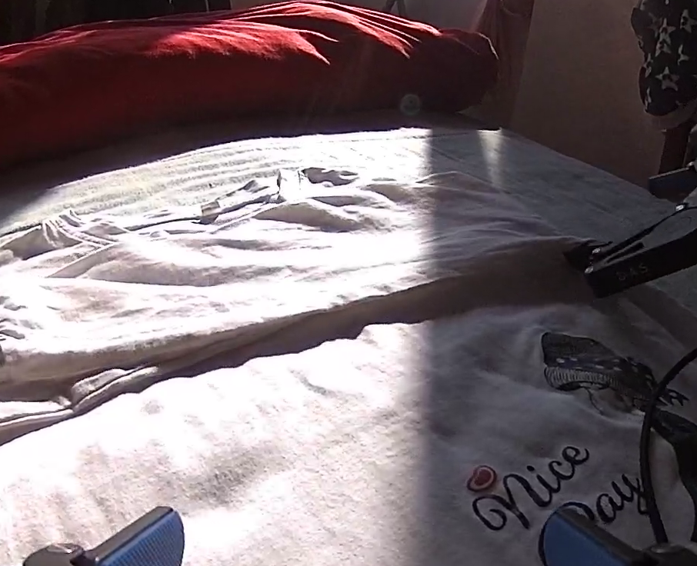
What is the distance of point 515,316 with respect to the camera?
1.008 feet

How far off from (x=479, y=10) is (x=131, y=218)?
1994 mm

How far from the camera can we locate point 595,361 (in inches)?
10.99

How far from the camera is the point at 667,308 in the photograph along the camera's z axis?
0.343 m

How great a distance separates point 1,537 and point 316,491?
4.56 inches

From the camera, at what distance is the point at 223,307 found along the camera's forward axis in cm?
28.9

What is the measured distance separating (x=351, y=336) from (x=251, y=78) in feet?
1.652

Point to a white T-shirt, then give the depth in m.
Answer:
(294, 443), 0.214 m

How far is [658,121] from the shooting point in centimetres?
115.2

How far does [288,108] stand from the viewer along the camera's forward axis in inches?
28.59

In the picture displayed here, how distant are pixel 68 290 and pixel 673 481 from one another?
0.327 metres

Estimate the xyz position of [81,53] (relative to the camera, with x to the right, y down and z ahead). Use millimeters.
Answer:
(-308, -280, 584)

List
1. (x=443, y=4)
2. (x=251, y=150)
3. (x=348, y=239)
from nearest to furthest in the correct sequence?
(x=348, y=239)
(x=251, y=150)
(x=443, y=4)

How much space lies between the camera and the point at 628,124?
157.7 cm

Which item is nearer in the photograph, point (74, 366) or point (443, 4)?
point (74, 366)

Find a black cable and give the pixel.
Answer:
(648, 431)

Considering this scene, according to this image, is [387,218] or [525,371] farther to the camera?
[387,218]

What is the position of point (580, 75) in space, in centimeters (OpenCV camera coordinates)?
(74.1, -70.5, 169.2)

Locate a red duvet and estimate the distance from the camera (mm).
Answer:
(102, 66), 580 mm

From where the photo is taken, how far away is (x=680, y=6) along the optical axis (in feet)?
3.310

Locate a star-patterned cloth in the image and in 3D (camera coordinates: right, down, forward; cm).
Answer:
(694, 37), at (72.7, -56.7, 99.7)
